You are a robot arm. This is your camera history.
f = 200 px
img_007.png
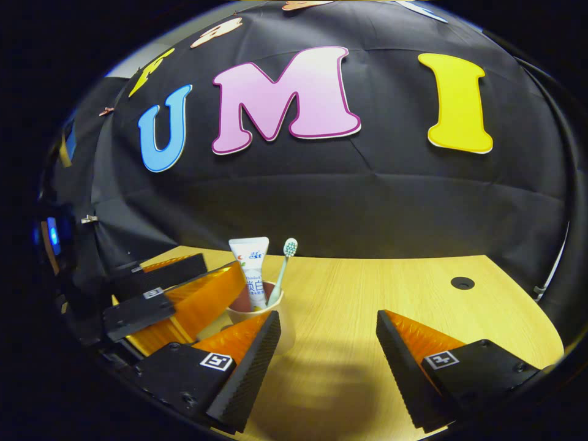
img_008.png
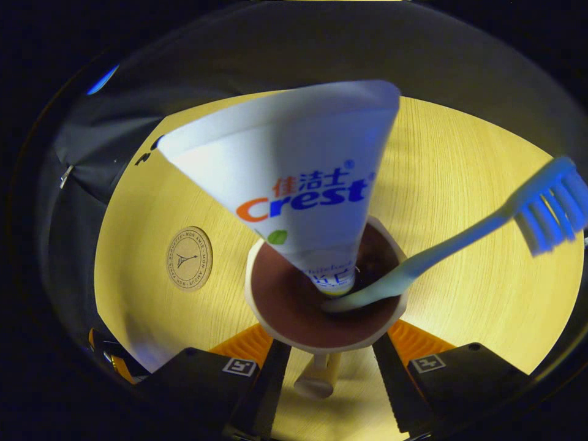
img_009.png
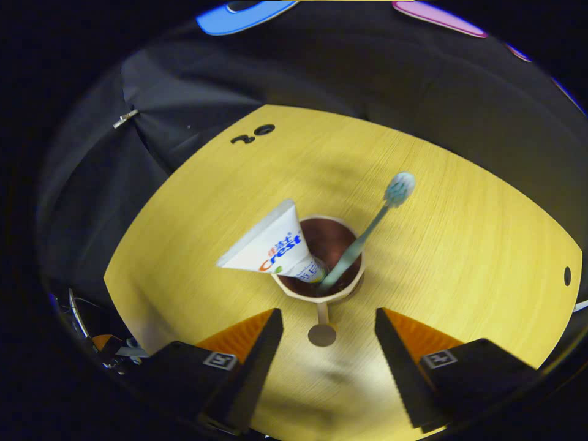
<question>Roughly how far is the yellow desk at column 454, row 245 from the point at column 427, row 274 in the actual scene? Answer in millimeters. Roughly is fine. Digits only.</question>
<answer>70</answer>
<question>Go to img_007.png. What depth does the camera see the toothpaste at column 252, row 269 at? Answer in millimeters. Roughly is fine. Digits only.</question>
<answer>225</answer>
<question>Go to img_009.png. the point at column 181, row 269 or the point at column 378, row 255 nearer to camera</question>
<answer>point at column 378, row 255</answer>
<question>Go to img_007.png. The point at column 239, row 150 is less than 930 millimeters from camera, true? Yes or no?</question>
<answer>yes</answer>
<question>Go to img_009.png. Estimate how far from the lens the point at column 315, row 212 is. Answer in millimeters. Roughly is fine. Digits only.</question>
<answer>295</answer>
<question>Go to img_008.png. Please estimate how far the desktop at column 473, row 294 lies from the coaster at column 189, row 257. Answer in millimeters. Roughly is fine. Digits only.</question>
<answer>333</answer>
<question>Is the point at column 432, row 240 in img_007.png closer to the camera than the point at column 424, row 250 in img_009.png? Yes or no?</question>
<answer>no</answer>
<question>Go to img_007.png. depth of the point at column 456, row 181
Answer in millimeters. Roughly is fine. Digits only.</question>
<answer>314</answer>
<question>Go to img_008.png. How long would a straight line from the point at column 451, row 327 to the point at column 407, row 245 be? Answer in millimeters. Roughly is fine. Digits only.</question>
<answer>112</answer>
